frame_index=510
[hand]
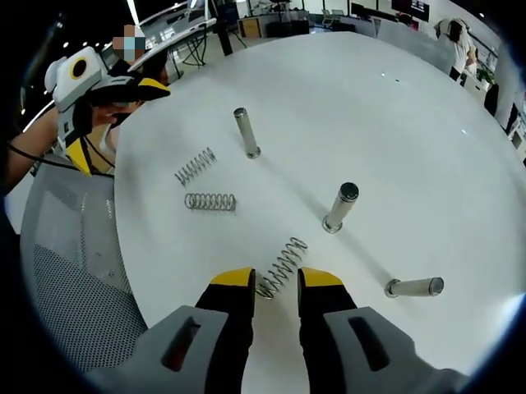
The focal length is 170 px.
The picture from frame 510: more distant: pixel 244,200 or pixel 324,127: pixel 324,127
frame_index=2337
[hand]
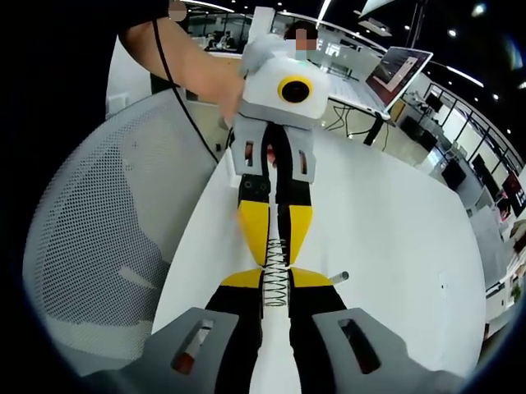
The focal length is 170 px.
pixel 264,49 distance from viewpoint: 11 centimetres
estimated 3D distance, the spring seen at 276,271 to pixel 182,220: 21 centimetres
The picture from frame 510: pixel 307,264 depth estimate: 13 centimetres
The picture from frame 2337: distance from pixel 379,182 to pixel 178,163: 47 centimetres
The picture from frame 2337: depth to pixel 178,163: 25 centimetres
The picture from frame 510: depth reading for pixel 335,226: 13 centimetres
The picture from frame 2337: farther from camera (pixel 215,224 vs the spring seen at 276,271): pixel 215,224
